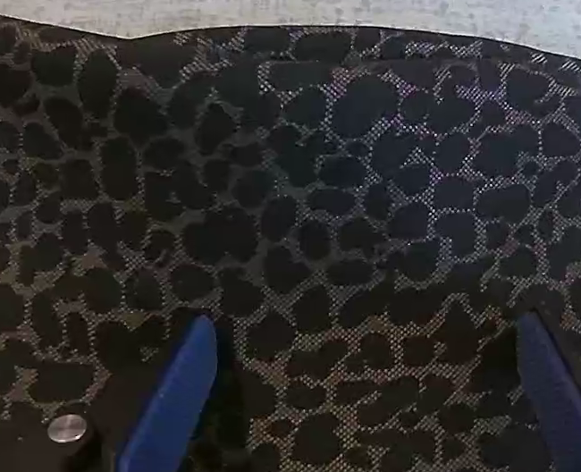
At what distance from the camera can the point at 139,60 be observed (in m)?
0.136

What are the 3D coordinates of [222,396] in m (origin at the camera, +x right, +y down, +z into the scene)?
(-0.016, 0.036, 0.118)

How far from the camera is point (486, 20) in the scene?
0.502ft

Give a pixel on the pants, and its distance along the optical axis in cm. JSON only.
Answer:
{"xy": [337, 209], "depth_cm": 13.0}

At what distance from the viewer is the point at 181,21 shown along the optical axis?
0.152 meters

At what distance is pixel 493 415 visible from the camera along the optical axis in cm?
11.4

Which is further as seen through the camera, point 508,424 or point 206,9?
point 206,9

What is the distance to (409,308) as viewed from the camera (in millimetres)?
124

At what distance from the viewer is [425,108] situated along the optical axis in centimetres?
13.4

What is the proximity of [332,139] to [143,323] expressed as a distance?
6.3 centimetres

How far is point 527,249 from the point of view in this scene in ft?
0.416

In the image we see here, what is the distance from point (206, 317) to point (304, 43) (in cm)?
7.7

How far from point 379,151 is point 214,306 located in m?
0.054

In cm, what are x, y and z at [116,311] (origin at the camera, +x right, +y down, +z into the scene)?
(-4.1, 1.8, 12.3)

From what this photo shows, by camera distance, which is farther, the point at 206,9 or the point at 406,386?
the point at 206,9

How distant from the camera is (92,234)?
0.423 feet

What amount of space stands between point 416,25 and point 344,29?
2.4cm

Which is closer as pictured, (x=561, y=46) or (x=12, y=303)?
(x=12, y=303)
